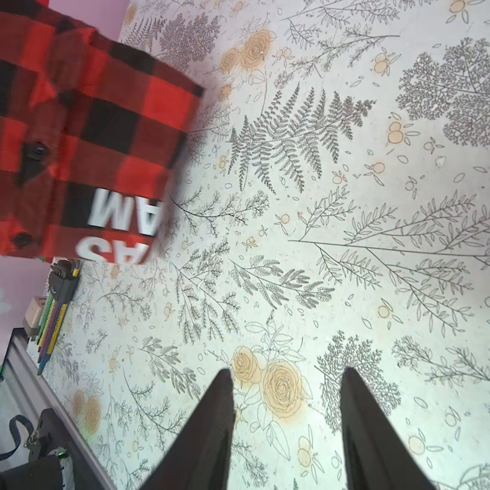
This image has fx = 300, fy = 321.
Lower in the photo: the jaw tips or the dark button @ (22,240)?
the jaw tips
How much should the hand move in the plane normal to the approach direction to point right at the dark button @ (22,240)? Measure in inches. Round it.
9 to the left, 2 down
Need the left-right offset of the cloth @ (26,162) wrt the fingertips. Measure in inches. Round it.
9 to the left
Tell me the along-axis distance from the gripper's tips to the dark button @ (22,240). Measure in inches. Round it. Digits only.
7
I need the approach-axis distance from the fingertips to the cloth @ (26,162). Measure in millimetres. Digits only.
197
